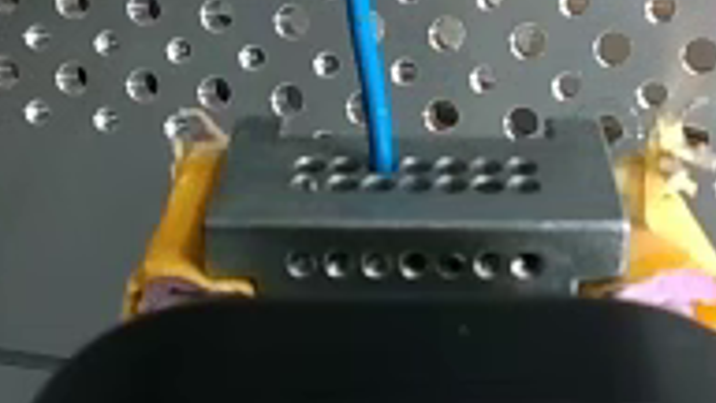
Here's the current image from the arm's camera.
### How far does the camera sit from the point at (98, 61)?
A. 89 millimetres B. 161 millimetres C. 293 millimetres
C. 293 millimetres

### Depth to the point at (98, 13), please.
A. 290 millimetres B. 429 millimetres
A. 290 millimetres

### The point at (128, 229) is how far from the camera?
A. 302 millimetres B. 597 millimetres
A. 302 millimetres

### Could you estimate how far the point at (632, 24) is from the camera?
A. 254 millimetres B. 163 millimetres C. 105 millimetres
A. 254 millimetres

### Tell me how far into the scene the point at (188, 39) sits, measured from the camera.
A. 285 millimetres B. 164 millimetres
A. 285 millimetres

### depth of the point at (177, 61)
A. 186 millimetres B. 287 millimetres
B. 287 millimetres

